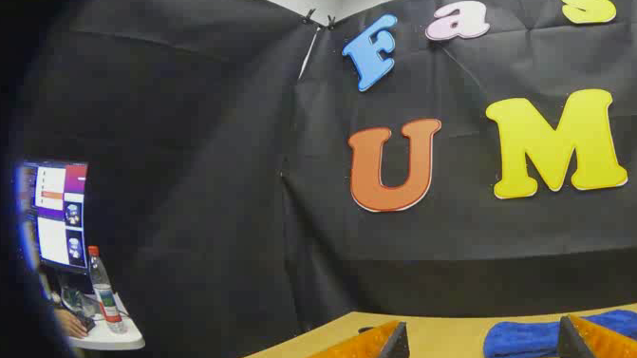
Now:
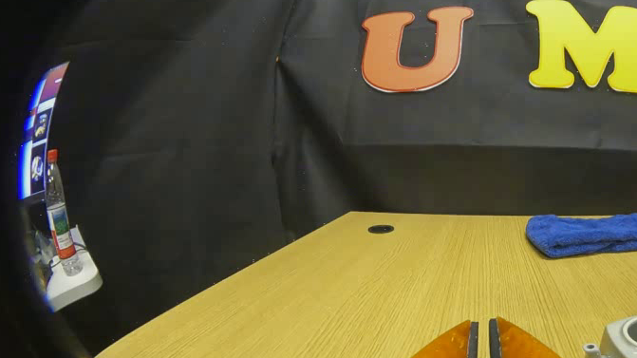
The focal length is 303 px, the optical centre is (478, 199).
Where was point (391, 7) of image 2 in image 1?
[370, 121]
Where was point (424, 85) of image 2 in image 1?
[404, 204]
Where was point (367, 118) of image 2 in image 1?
[360, 235]
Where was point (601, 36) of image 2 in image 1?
[561, 132]
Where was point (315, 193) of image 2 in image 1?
[325, 296]
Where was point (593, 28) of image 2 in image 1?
[553, 124]
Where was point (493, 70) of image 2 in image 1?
[462, 185]
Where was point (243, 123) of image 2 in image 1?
[257, 233]
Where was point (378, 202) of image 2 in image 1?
[377, 306]
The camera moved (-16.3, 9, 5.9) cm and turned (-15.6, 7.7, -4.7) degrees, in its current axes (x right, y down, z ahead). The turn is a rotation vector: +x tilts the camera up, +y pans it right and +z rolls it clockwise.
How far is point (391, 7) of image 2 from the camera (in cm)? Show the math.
Same point in image 1: (370, 121)
Lens distortion: too large to triangulate
Depth ≈ 64.8 cm
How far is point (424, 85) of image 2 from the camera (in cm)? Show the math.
Same point in image 1: (404, 204)
Lens distortion: too large to triangulate
Depth ≈ 66.7 cm
